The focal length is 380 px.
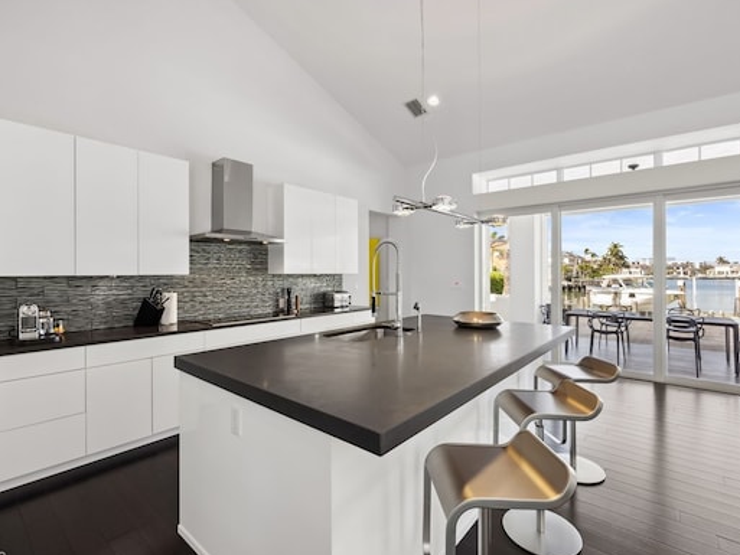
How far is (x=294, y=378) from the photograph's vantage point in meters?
1.42

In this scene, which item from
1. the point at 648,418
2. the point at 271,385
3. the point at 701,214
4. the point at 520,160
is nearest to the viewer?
the point at 271,385

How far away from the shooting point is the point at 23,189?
2.44 m

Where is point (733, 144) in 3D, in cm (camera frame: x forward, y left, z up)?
(407, -395, 145)

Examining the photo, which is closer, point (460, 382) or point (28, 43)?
point (460, 382)

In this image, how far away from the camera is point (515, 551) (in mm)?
1826

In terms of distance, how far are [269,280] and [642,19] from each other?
4.45m

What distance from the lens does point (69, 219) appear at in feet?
8.66

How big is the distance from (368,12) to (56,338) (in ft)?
12.8

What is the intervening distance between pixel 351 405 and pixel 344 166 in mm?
4700

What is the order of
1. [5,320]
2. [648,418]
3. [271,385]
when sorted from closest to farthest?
[271,385] → [5,320] → [648,418]

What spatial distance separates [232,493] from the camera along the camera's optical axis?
5.10 feet

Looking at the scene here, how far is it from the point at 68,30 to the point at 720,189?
6345mm

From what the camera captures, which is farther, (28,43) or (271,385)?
(28,43)

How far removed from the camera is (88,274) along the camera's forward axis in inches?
109

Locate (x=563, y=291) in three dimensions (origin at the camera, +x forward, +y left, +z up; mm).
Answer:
(5137, -2631, -190)

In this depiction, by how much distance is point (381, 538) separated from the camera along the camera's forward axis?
4.45 ft

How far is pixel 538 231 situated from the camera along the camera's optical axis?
17.7ft

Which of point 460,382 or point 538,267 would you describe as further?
point 538,267

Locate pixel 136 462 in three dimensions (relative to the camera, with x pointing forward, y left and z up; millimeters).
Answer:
(2668, 1643, -1294)

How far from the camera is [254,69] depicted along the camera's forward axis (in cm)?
425

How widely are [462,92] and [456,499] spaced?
15.2 feet

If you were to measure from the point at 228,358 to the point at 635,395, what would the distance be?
4.24 m
